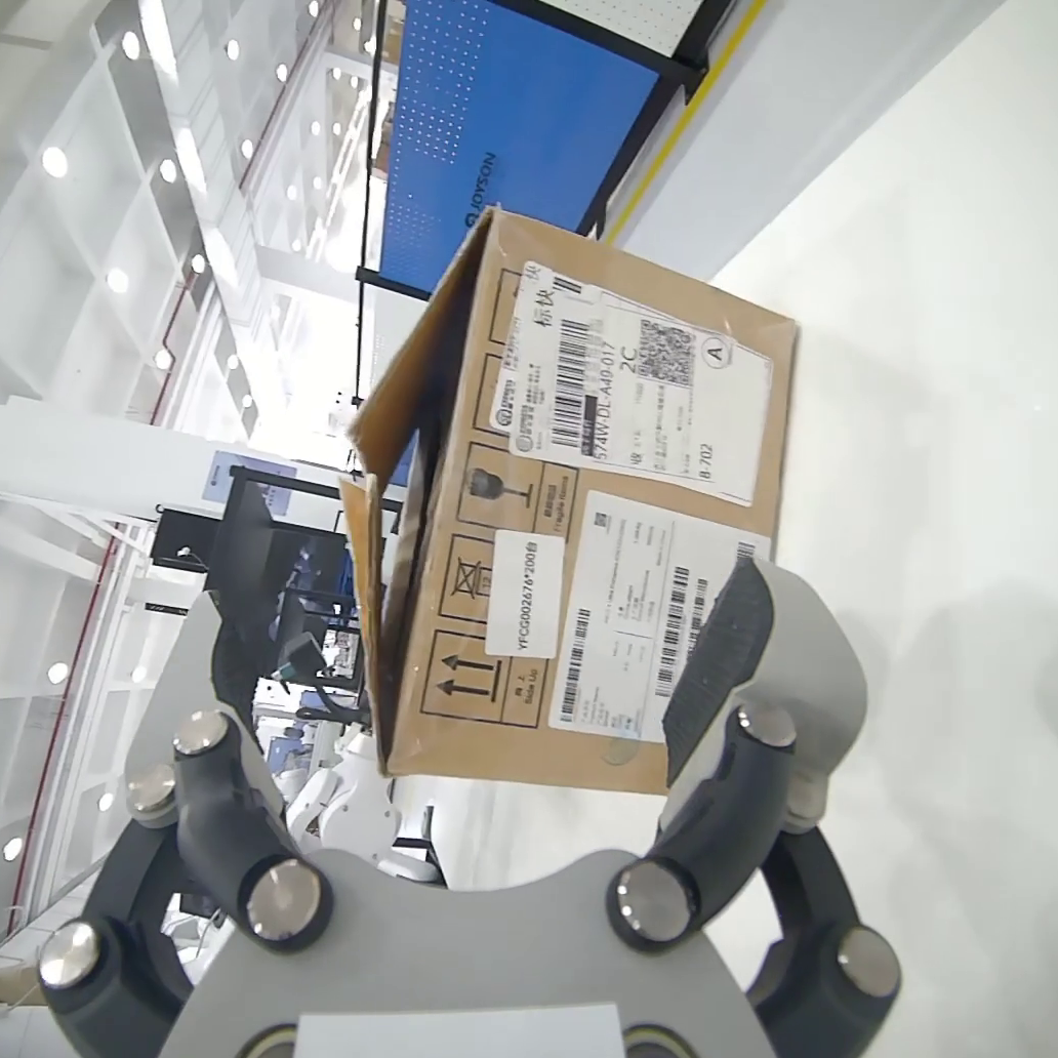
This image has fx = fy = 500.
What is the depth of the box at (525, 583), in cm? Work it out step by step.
Actual size ≈ 24.6 cm
Endpoints: (453, 775), (646, 262)
Size in the image = √((646 - 453)² + (775 - 262)²) = 548 px
Depth = focal length · actual size / size in the image = 500 · 24.6 / 548 = 22.4 cm
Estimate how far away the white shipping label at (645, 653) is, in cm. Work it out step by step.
Actual size ≈ 9.9 cm
Endpoints: (625, 736), (681, 513)
Size in the image = √((681 - 625)² + (736 - 513)²) = 230 px
Depth = focal length · actual size / size in the image = 500 · 9.9 / 230 = 21.5 cm
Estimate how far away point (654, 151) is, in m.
1.92
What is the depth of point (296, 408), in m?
5.72
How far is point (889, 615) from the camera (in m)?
0.17
